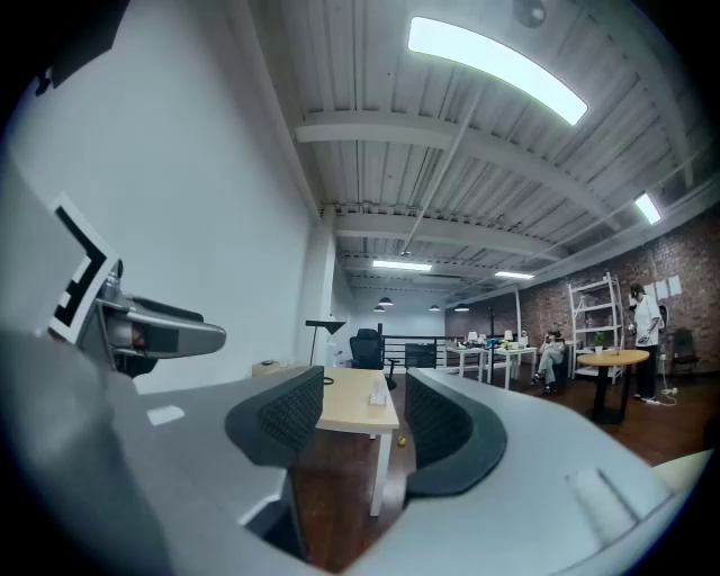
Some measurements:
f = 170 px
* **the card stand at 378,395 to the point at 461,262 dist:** 440 centimetres
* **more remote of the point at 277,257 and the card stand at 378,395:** The point at 277,257
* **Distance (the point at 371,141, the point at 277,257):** 150 centimetres
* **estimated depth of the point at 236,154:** 73 centimetres
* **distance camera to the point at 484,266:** 422 centimetres
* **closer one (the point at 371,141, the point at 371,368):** The point at 371,141
